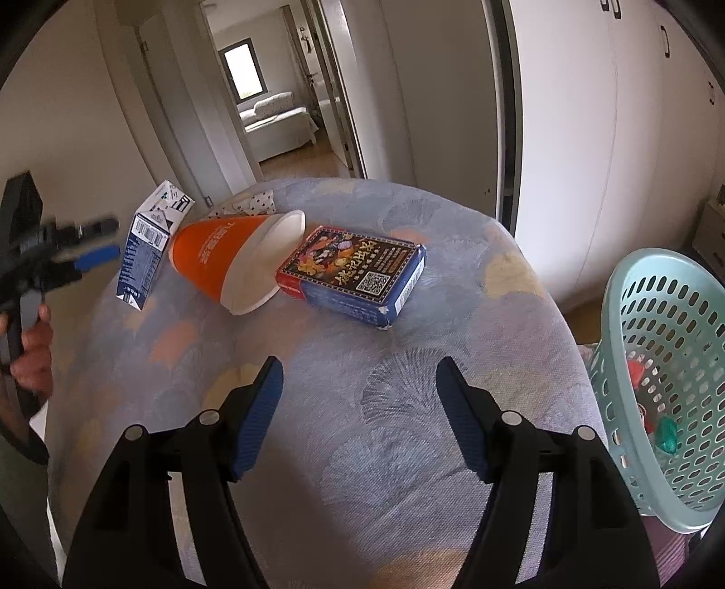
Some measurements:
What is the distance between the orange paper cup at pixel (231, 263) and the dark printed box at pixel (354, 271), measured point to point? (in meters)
0.087 m
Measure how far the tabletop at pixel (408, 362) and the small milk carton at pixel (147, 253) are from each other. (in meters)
0.231 m
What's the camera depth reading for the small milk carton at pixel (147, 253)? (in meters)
0.192 m
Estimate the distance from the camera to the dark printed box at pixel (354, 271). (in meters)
0.178 m
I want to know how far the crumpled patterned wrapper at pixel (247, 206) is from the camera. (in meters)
0.312 m
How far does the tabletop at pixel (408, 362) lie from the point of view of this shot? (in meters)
0.149 m
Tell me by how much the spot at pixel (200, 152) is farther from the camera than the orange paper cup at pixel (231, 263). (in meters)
1.575 m
